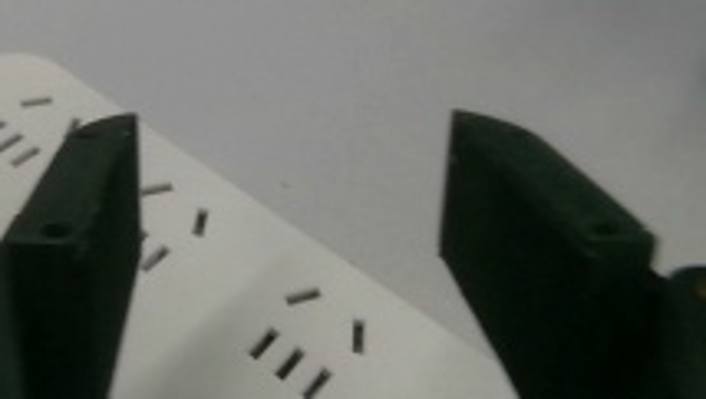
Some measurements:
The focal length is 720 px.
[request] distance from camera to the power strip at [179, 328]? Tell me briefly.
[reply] Roughly 5.5 inches.
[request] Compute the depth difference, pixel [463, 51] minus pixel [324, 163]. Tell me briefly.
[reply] Just about 2.2 inches.
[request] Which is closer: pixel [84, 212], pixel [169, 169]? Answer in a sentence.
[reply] Pixel [84, 212] is nearer.
